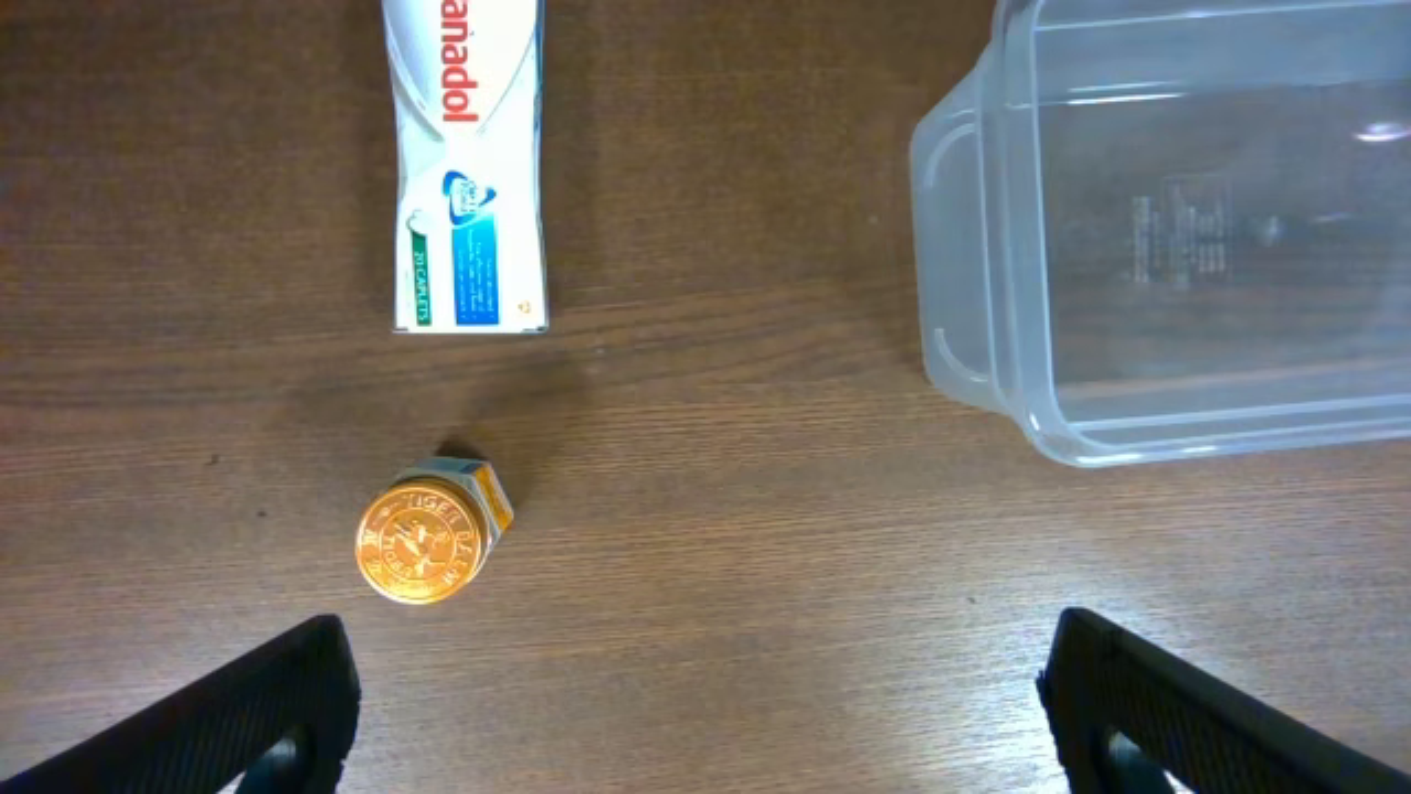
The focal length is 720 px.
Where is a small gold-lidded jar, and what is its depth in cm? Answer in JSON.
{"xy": [433, 526], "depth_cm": 22.0}
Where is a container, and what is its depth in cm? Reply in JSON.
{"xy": [1162, 146], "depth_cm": 28.5}
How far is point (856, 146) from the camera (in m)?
0.277
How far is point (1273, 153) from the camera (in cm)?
28.9
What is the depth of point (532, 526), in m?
0.276
